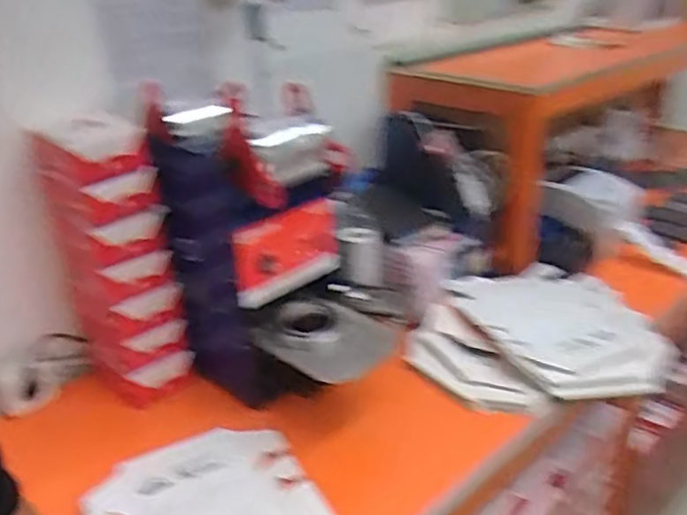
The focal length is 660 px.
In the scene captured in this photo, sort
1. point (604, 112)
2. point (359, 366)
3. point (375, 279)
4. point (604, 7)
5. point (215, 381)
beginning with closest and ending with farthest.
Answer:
point (359, 366)
point (215, 381)
point (375, 279)
point (604, 7)
point (604, 112)

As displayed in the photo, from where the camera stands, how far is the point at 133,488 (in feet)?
3.143

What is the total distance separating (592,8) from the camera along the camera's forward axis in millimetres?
2034

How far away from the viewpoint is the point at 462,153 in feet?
4.554

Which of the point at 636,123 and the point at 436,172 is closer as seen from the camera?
the point at 436,172

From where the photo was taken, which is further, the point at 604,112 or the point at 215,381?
the point at 604,112

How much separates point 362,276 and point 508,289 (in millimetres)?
321

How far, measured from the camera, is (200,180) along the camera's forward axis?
103.2 centimetres

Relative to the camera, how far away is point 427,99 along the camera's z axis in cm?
157.5

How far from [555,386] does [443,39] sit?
109.9cm

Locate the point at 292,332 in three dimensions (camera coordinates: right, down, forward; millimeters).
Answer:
(-81, 120, 1056)

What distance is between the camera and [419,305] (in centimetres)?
131.1

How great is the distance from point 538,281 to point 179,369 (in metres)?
0.778

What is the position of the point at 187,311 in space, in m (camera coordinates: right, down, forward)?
(-0.272, 0.093, 1.147)

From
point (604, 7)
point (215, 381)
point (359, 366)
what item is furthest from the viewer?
point (604, 7)

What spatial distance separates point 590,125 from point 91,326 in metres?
1.763

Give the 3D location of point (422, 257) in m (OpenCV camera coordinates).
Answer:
(0.155, 0.001, 1.287)

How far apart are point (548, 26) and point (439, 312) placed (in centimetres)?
121.4

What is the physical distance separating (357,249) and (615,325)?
51.2cm

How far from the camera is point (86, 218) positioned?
3.376 feet

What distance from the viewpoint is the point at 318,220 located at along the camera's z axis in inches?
43.03

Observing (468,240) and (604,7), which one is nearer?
(468,240)

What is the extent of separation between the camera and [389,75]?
1.597 m
